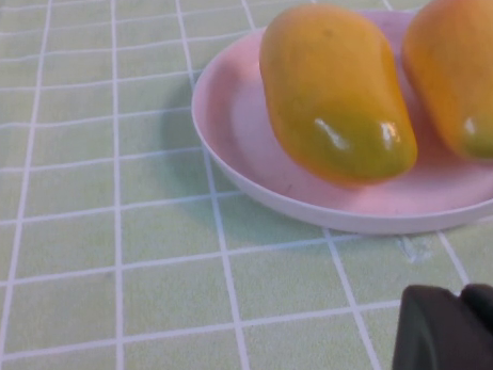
Left/right direction to push the fruit seen at (339, 119) to the pink plate seen at (446, 193): right.
The vertical direction in the picture that takes the fruit seen at (339, 119) to the pink plate seen at (446, 193) is down.
